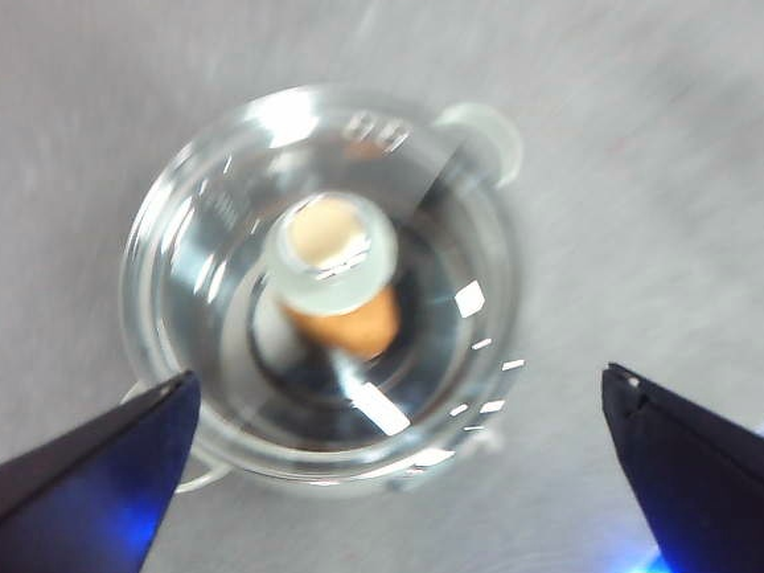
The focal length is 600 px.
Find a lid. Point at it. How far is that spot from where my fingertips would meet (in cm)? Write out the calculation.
Where the fingertips would meet: pixel (402, 386), depth ≈ 13.3 cm
Lid: pixel (320, 264), depth ≈ 29.4 cm
Ahead = object depth - fingertip depth = 29.4 - 13.3 = 16.1 cm
Right of the fingertips ≈ -4.0 cm
Down from the fingertips ≈ -2.8 cm
Straight-line distance = √(ahead² + right² + down²) = √(16.1² + (-4.0)² + (-2.8)²) = 16.8 cm
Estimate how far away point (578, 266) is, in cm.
50.8
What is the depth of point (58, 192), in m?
0.52
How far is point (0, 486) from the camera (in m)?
0.07
